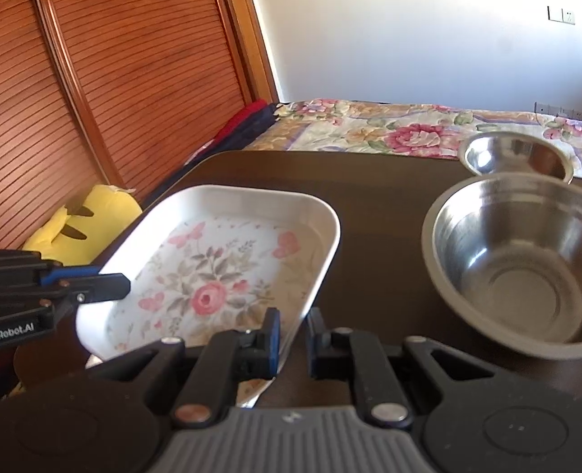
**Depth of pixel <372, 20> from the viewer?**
66.0 inches

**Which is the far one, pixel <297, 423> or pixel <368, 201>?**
pixel <368, 201>

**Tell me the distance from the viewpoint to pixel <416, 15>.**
60.3 inches

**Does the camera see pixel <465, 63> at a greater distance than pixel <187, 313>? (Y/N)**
Y

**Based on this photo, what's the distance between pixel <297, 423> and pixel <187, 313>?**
5.1 inches

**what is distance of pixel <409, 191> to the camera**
13.7 inches

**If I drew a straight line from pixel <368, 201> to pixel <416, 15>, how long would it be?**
72.3 inches

